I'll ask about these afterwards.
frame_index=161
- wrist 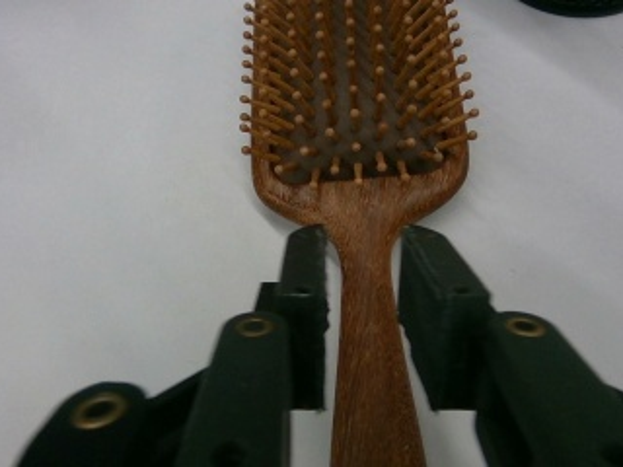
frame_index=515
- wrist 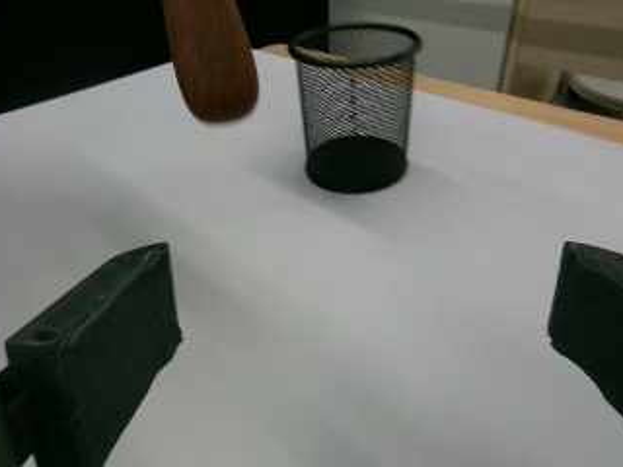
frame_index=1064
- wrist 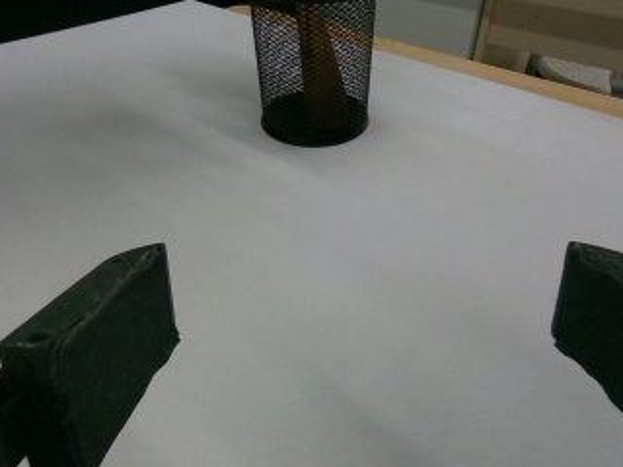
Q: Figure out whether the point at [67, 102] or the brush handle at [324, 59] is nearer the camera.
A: That's the brush handle at [324, 59].
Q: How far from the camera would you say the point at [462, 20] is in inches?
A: It's about 52.7 inches away.
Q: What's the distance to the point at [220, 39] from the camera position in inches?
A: That's 19.0 inches.
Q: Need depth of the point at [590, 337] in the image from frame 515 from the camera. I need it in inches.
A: The point at [590, 337] in the image from frame 515 sits about 3.2 inches away.
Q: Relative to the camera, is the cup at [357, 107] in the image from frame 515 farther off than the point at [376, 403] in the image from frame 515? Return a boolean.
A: true
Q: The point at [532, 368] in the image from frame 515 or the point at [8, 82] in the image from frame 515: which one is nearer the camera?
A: The point at [532, 368] in the image from frame 515 is closest.
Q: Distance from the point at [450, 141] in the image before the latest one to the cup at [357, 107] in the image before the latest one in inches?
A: That's roughly 5.2 inches.
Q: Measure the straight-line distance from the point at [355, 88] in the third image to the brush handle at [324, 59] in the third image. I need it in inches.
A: I'd say 1.3 inches.
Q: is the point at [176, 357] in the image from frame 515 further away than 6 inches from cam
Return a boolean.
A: true
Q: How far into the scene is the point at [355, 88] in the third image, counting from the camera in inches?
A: It's roughly 11.3 inches from the lens.
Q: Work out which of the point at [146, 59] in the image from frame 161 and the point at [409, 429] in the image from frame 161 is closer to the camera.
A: Going with the point at [409, 429] in the image from frame 161.
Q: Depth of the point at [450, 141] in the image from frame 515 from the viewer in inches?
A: That's 14.5 inches.
